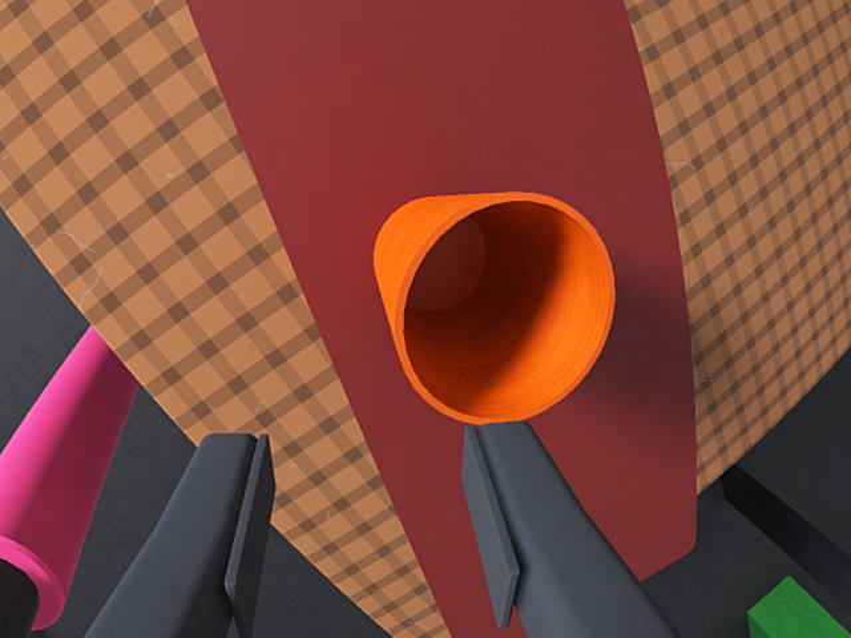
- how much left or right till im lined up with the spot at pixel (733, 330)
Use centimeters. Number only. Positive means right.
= +27.3
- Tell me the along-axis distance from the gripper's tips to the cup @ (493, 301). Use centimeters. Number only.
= 19.6
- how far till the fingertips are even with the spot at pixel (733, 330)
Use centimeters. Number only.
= 25.4
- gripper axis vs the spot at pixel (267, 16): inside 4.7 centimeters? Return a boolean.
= false
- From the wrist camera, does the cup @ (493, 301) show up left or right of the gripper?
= right
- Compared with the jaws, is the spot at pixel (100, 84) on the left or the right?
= left
